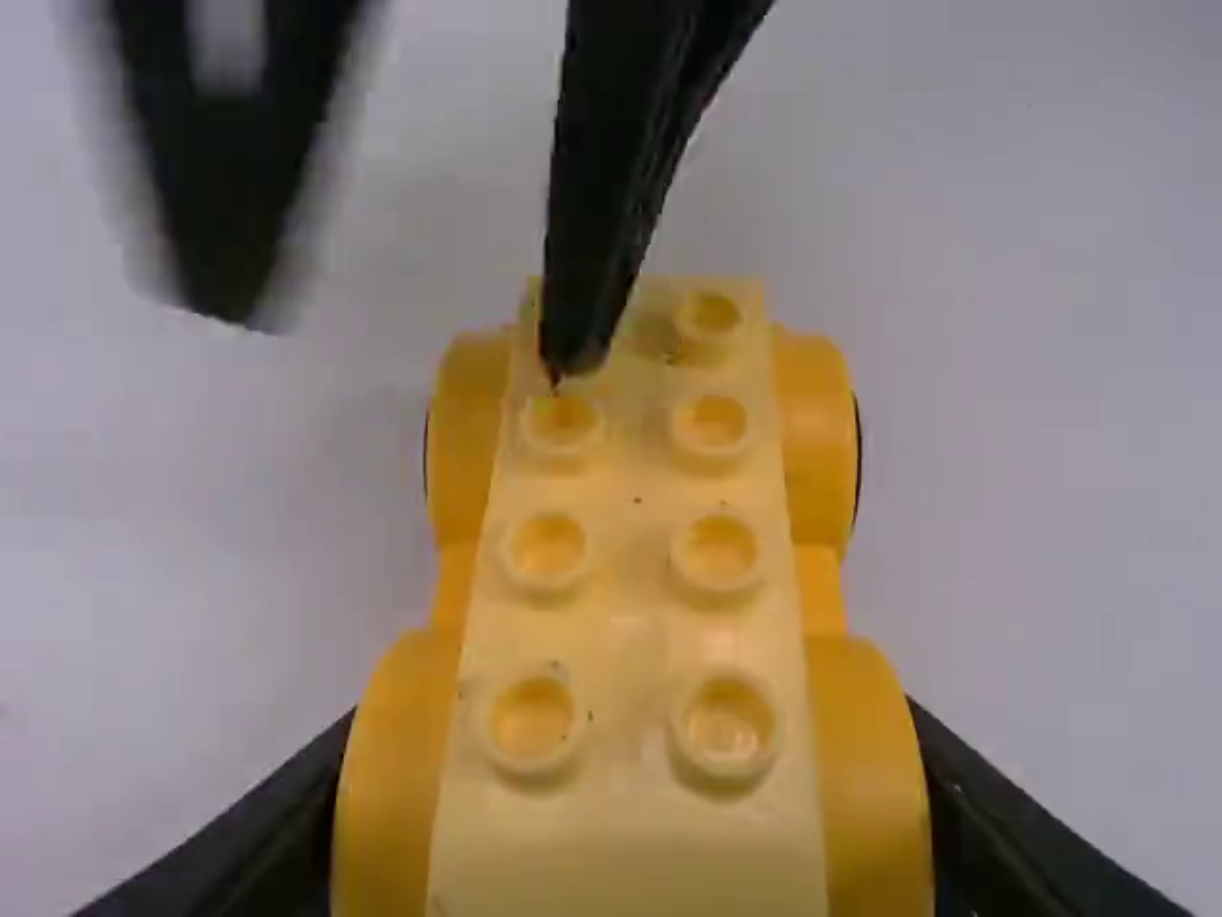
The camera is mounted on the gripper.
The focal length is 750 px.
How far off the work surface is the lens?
4.1 in

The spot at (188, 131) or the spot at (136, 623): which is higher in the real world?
The spot at (188, 131)

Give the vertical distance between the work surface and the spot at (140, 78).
2.9 in

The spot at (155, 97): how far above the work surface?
2.8 in

